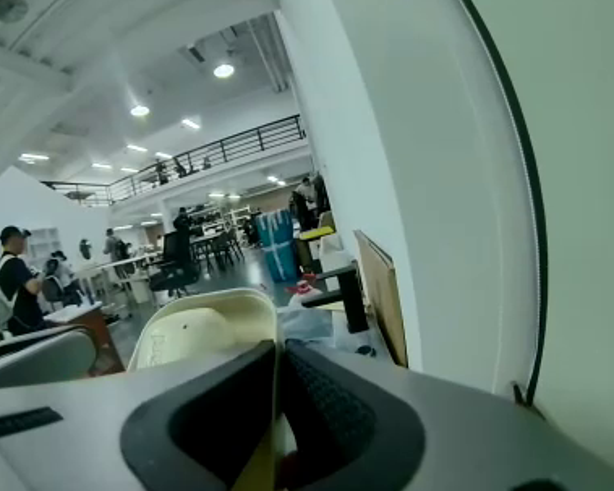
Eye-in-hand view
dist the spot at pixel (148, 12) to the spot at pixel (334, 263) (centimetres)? 238.2 cm
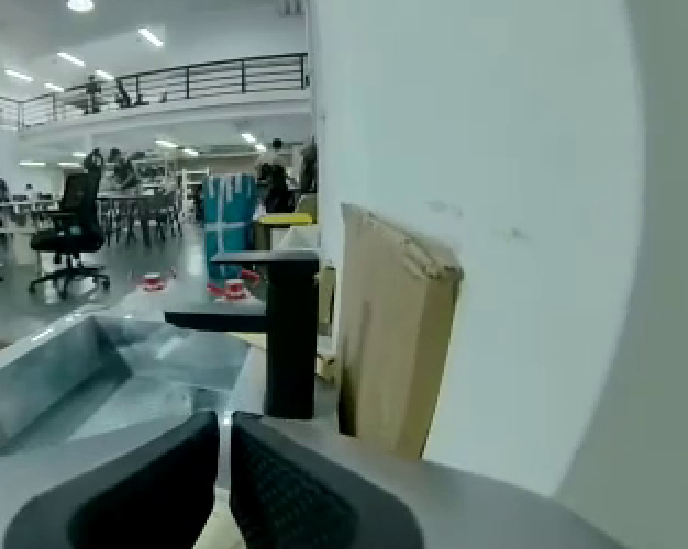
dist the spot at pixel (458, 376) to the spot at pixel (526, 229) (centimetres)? 8.0 cm
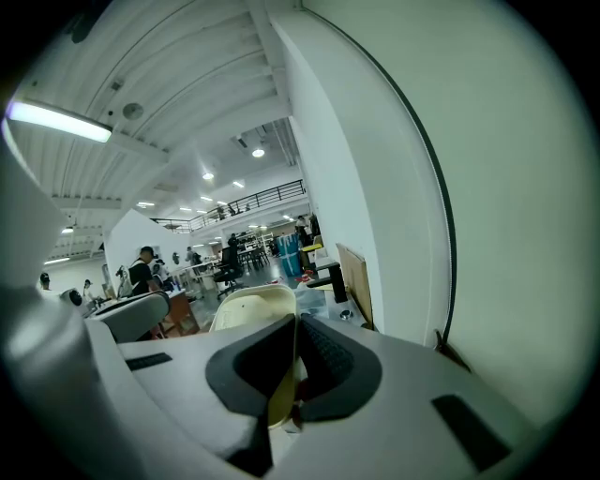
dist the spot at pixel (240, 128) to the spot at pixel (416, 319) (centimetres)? 238.1 cm
